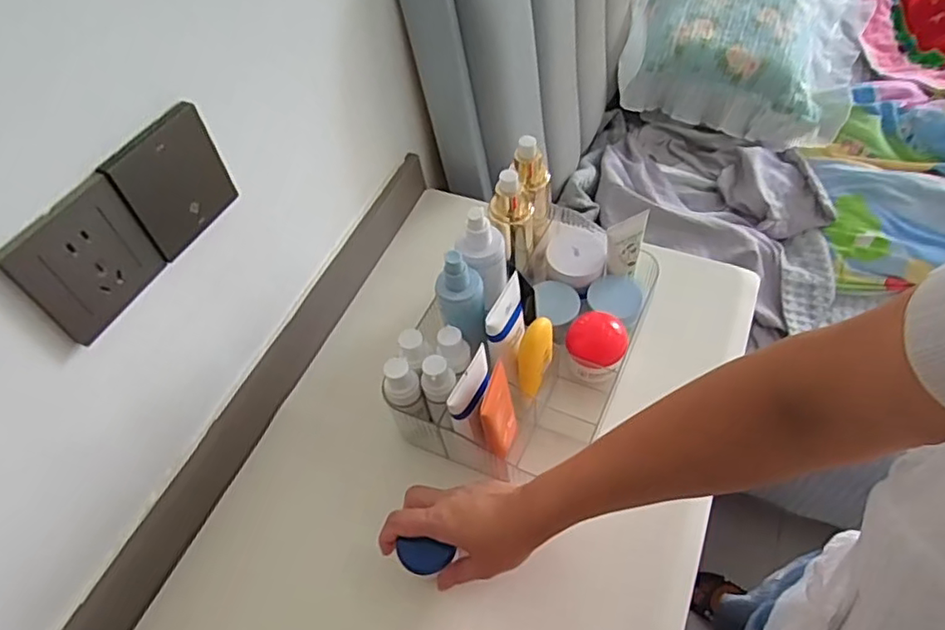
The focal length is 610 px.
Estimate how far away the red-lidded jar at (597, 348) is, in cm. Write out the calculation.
Endpoints: (597, 311), (597, 384)
Actual size: about 7.8 cm
Size in pixels = 384 - 311 = 73 px
Depth = focal length * actual size / size in pixels = 610 * 7.8 / 73 = 65.2 cm
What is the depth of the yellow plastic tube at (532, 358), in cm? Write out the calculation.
Endpoints: (550, 319), (519, 391)
Actual size: about 7.5 cm
Size in pixels = sqrt((550 - 519)^2 + (391 - 319)^2) = 78 px
Depth = focal length * actual size / size in pixels = 610 * 7.5 / 78 = 58.7 cm
